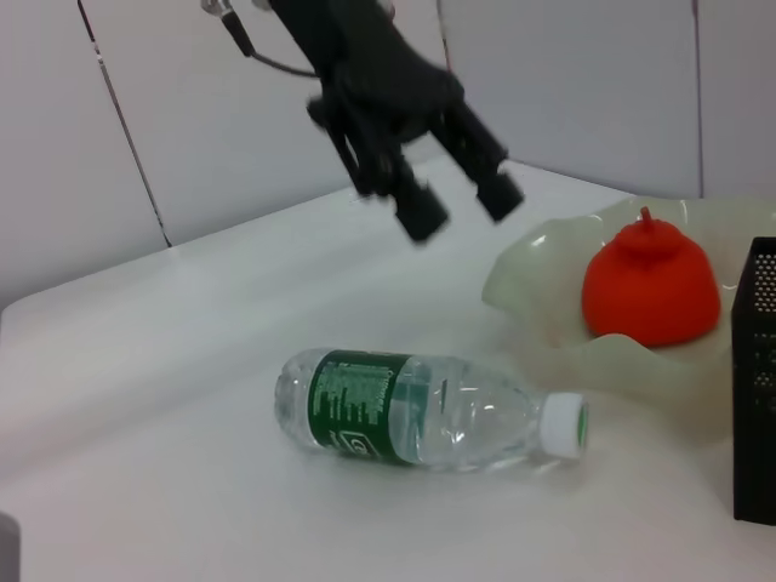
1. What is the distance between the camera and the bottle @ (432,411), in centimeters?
~39.2 cm
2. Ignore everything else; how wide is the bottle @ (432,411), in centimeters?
~6.0 cm
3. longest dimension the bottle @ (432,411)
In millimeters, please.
~180 mm
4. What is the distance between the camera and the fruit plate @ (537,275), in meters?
~0.529 m
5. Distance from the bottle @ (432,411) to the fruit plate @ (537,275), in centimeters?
~17.7 cm
